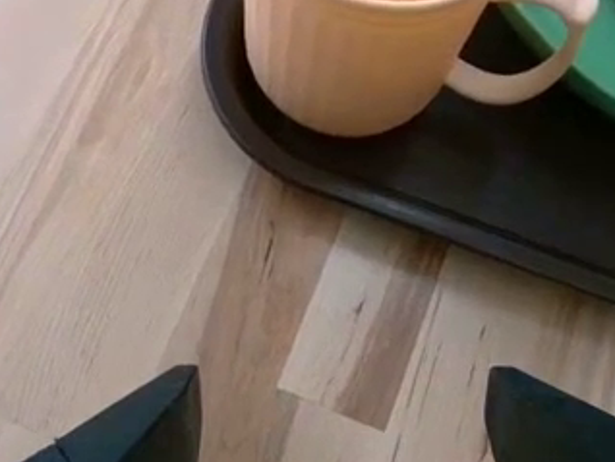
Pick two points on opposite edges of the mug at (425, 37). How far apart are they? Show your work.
Actual size: about 11.7 cm
Endpoints: (244, 37), (583, 37)
Size in the image = 583 - 244 = 339 px
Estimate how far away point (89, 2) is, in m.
0.275
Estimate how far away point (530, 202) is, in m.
0.260
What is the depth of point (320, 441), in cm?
23.3
